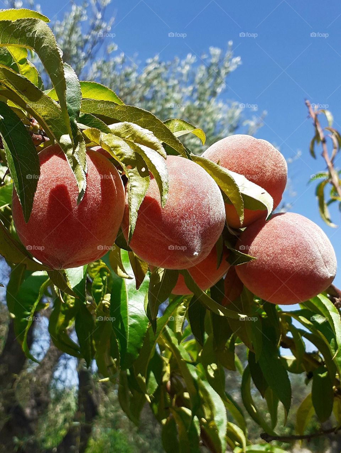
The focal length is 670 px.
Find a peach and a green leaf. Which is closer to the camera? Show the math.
Peach: pixel (67, 218), depth ≈ 36.0 cm
Green leaf: pixel (129, 315), depth ≈ 54.9 cm
Comparison: 36.0 < 54.9
Closer: peach
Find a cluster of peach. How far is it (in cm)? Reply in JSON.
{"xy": [182, 223], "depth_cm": 37.7}
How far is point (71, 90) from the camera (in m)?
0.342
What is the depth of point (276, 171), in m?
0.492
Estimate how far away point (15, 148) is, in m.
0.361
